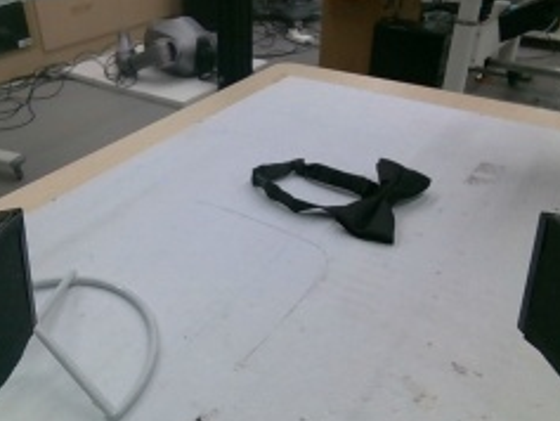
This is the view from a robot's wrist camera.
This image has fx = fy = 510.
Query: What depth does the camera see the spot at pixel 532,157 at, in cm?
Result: roughly 51.9 cm
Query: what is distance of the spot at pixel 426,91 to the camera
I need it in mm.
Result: roughly 720 mm
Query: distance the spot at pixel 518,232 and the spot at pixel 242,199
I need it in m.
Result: roughly 0.218 m
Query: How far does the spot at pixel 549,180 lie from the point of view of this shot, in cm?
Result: roughly 48.2 cm
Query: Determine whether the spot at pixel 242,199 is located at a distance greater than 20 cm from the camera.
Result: yes
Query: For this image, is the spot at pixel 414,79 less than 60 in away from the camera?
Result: no
